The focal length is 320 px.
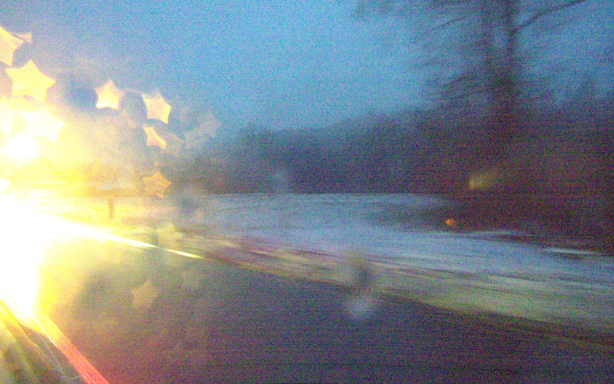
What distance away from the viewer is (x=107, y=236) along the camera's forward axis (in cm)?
1187

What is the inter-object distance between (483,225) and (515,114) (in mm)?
7526

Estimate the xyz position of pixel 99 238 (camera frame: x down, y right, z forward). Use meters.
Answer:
(1.68, -7.31, 11.51)

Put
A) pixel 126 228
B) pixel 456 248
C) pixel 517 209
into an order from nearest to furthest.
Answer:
1. pixel 456 248
2. pixel 517 209
3. pixel 126 228

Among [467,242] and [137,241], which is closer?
[467,242]

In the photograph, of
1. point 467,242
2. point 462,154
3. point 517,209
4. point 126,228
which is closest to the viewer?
point 467,242

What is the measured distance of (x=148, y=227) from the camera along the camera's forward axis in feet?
41.9

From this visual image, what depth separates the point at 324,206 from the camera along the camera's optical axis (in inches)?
1154

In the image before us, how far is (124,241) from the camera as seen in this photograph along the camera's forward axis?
10716 millimetres

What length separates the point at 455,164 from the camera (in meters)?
12.5

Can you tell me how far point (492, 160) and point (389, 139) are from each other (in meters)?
14.8

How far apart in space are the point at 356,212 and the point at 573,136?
1338 cm

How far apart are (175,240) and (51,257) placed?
3.04 meters

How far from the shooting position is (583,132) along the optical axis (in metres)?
9.63

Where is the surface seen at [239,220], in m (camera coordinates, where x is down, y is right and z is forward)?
(1.74, -3.77, 19.23)

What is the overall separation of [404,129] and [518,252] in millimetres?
18860

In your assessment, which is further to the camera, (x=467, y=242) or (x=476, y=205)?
(x=476, y=205)

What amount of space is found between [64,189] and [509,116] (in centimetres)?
9412

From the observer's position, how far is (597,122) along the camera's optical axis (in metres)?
8.50

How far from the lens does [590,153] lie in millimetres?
8601

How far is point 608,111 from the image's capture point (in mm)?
8235

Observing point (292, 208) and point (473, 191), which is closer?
point (473, 191)

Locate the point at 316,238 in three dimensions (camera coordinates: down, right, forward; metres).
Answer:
(1.30, 0.39, 8.92)
